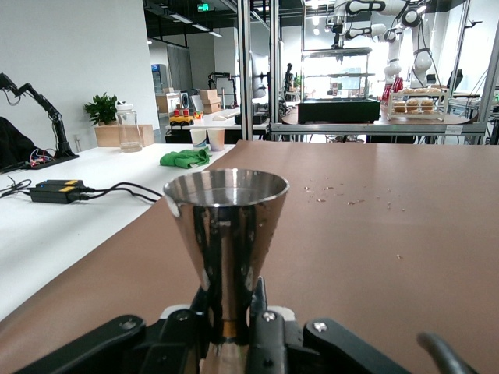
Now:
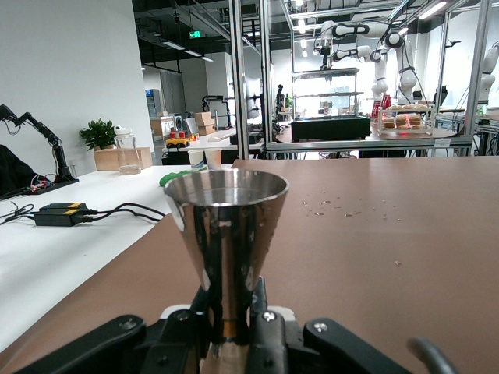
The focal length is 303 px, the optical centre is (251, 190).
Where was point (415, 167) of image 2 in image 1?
[423, 154]
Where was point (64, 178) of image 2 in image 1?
[64, 154]
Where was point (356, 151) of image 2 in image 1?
[364, 135]
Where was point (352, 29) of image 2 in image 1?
[367, 5]
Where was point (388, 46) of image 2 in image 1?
[404, 25]
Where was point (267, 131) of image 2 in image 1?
[273, 111]
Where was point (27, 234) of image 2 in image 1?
[22, 210]
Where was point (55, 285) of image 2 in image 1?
[46, 265]
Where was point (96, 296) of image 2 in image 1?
[85, 279]
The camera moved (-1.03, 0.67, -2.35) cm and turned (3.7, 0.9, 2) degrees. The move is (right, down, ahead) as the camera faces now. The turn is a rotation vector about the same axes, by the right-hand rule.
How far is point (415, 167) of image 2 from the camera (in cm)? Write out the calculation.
Same point in image 1: (423, 154)
Lens distortion: small
Corrected for the turn = (423, 154) rotated by (-3.7, -0.9, -2) degrees = (415, 168)
Shift in y = 168 - 167 = 1 px, too small to triangulate
Depth: about 106.0 cm
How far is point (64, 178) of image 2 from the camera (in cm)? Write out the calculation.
Same point in image 1: (64, 154)
Lens distortion: small
Corrected for the turn = (64, 154) rotated by (-3.7, -0.9, -2) degrees = (57, 180)
Shift in x = 57 - 64 = -7 px, too small to triangulate
Depth: about 119.7 cm
